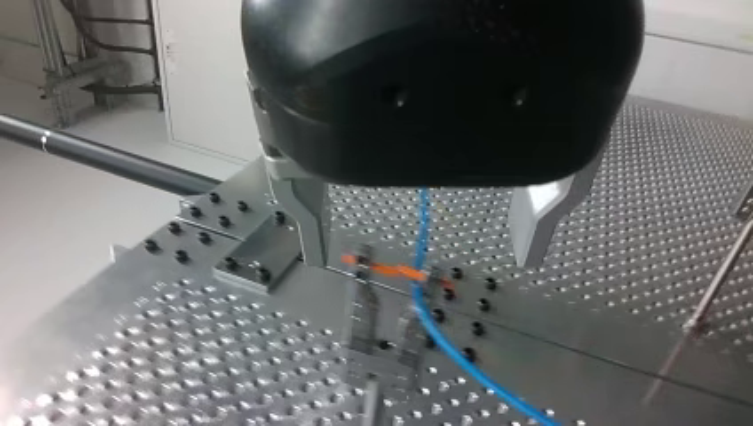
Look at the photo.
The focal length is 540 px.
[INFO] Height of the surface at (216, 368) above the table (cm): 0.0
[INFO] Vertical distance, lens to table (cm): 28.4
